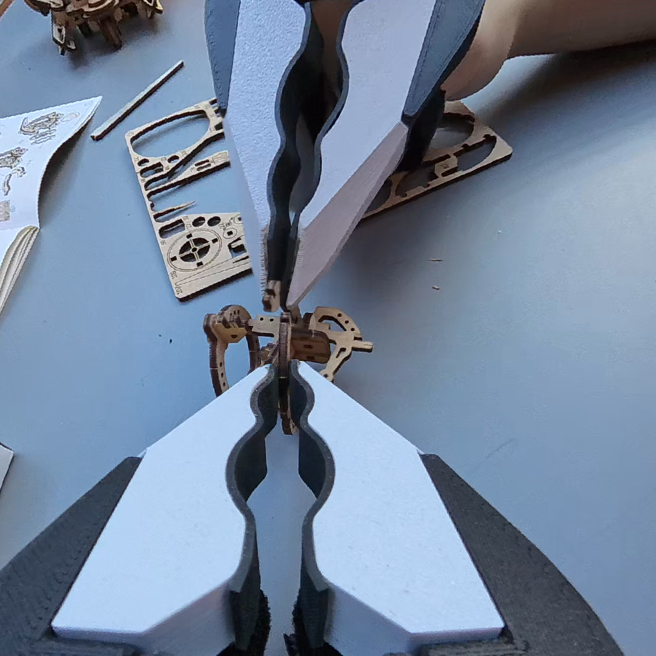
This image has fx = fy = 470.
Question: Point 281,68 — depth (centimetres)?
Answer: roughly 17.0 cm

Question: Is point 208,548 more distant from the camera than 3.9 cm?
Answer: yes

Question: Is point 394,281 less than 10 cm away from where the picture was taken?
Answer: no

